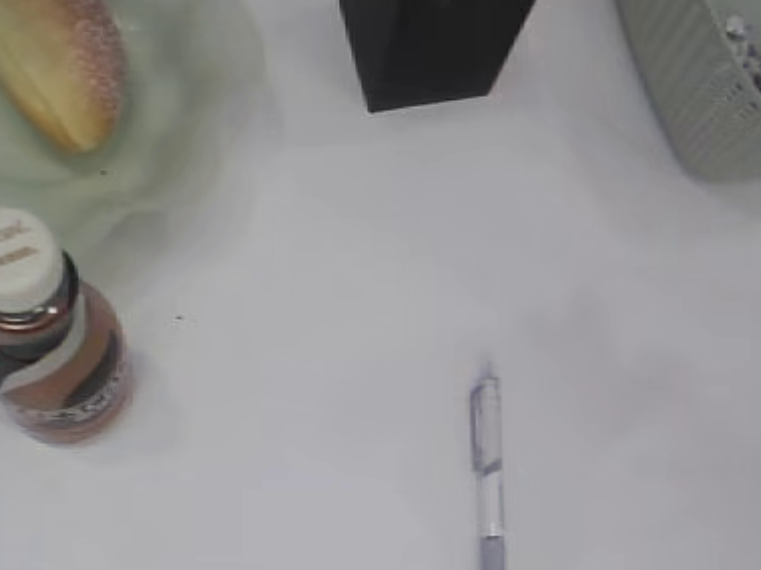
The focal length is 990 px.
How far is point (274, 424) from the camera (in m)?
0.490
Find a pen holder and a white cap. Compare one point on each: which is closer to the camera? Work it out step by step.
Pen holder: at (432, 37), depth ≈ 48.2 cm
White cap: at (9, 257), depth ≈ 31.9 cm
Compare the depths: 31.9 < 48.2
Closer to the camera: white cap
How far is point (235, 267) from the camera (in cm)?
50.6
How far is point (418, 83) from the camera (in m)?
0.522
